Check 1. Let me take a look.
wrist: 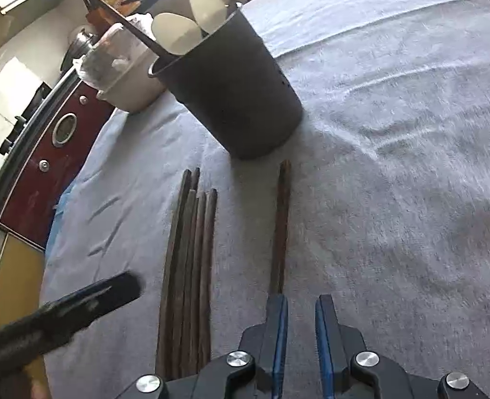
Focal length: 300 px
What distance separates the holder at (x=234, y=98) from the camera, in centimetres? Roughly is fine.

about 19 centimetres

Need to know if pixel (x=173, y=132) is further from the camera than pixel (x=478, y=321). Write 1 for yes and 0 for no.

1

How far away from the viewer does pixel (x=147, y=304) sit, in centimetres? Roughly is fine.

about 22 centimetres

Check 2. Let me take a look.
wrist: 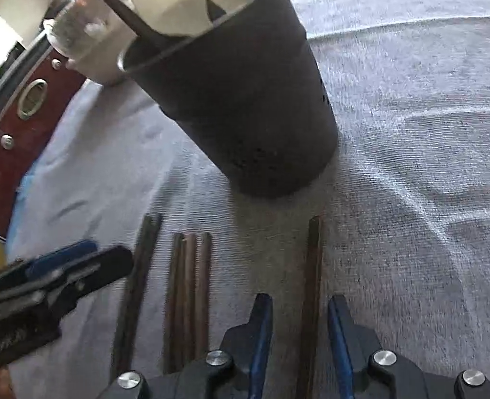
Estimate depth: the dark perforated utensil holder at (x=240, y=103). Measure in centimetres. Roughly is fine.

about 11 centimetres

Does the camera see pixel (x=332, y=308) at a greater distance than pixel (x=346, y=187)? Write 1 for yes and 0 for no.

0

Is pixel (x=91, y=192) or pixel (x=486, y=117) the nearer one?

pixel (x=486, y=117)

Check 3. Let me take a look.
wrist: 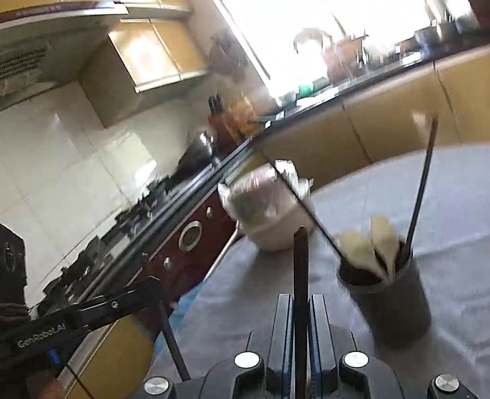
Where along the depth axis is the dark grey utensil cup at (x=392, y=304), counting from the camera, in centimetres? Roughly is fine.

about 24 centimetres

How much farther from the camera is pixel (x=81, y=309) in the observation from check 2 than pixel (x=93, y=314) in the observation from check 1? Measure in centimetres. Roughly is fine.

7 centimetres

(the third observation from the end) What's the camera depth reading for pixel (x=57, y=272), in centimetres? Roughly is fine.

about 41 centimetres

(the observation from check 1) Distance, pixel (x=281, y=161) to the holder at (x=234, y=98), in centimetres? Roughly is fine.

about 6 centimetres

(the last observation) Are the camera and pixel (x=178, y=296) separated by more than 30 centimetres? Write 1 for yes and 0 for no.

1

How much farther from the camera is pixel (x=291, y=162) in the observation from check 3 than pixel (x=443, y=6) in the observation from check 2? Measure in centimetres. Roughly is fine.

115 centimetres

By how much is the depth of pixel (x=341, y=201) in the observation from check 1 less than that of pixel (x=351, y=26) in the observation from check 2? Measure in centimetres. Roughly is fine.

5 centimetres

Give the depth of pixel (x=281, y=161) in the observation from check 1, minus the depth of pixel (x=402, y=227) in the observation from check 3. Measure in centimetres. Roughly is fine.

-22 centimetres

